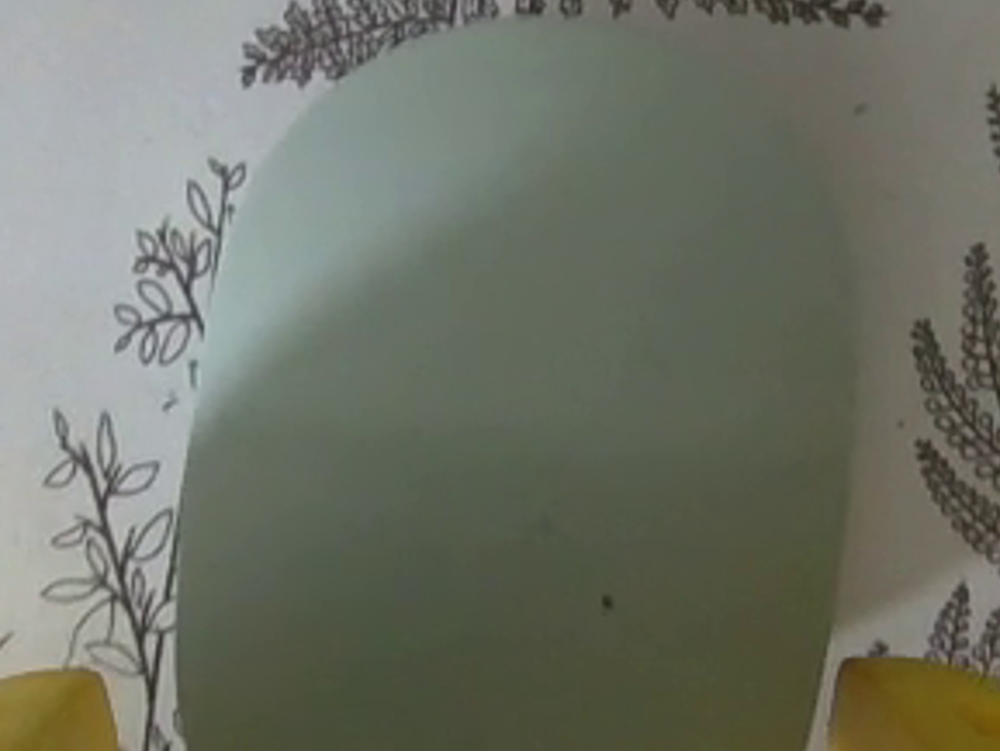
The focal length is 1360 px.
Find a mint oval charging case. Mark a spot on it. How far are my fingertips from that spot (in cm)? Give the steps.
Where the fingertips would meet: pixel (477, 728), depth ~ 9.3 cm
Mint oval charging case: pixel (520, 493), depth ~ 7.9 cm
Ahead = object depth - fingertip depth = 7.9 - 9.3 = -1.4 cm
Right of the fingertips ~ 0.2 cm
Down from the fingertips ~ -1.9 cm
Total distance = sqrt(ahead**2 + right**2 + down**2) = sqrt((-1.4)**2 + 0.2**2 + (-1.9)**2) = 2.4 cm
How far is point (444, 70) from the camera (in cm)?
8.3
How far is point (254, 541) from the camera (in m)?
0.08
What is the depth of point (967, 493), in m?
0.11
